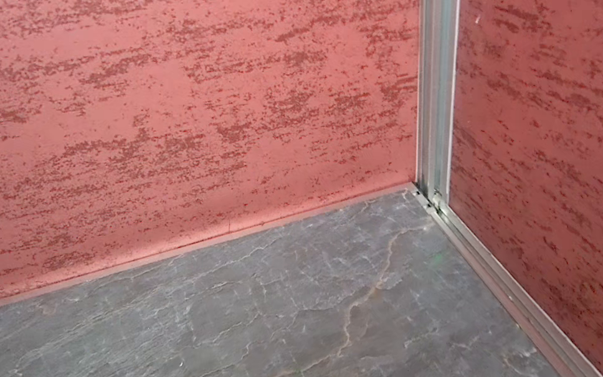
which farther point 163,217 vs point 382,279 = point 163,217
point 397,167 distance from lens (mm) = 563
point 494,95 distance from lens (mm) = 417
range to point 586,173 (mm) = 327
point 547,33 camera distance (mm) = 330
